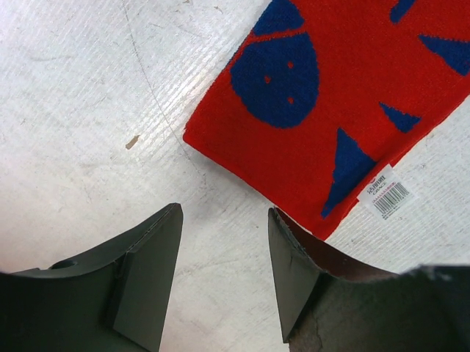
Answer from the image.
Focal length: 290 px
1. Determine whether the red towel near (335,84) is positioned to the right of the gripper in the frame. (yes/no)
Yes
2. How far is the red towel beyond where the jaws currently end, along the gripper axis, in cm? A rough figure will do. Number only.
6
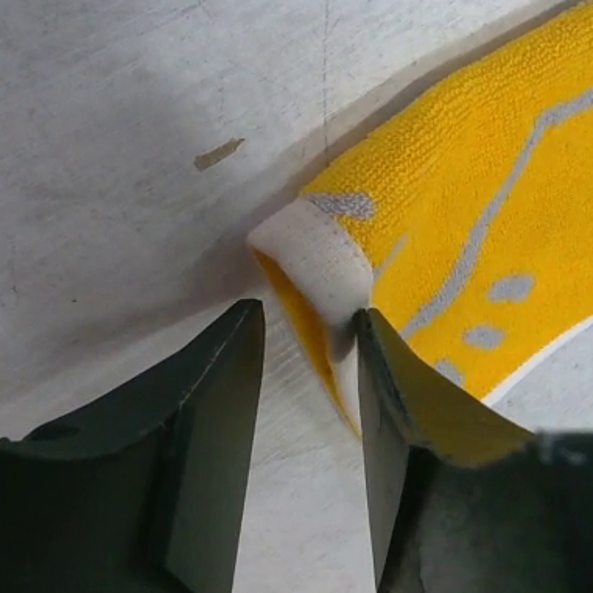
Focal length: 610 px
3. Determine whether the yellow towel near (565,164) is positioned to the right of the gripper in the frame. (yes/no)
Yes
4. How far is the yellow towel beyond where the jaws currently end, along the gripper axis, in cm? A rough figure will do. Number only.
6
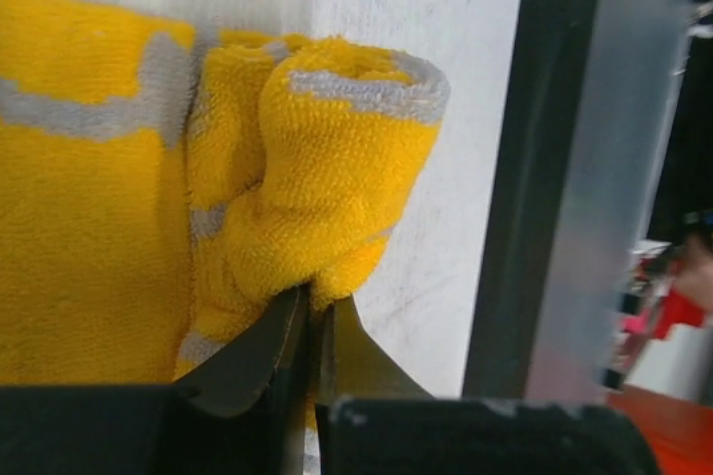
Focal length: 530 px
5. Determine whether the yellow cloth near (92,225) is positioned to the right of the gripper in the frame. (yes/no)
No
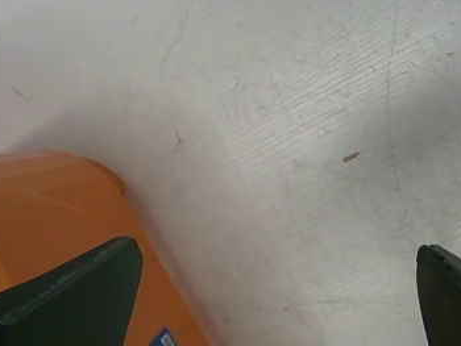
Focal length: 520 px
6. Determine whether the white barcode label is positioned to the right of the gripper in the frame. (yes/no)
No
